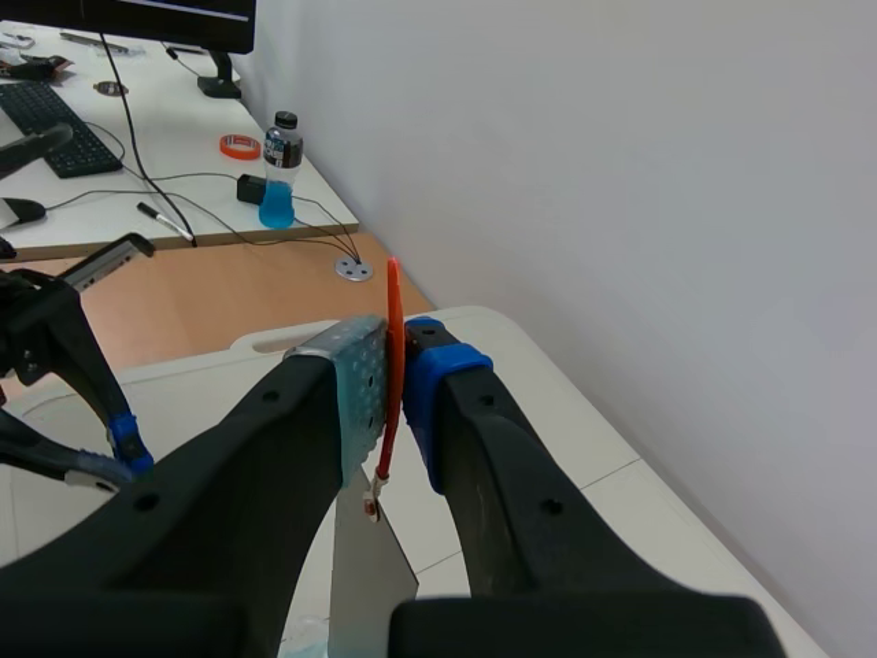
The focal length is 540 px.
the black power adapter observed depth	109.0cm
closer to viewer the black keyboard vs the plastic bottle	the plastic bottle
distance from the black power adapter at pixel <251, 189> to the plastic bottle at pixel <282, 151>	16.2cm
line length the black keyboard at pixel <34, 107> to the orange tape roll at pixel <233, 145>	40.0cm
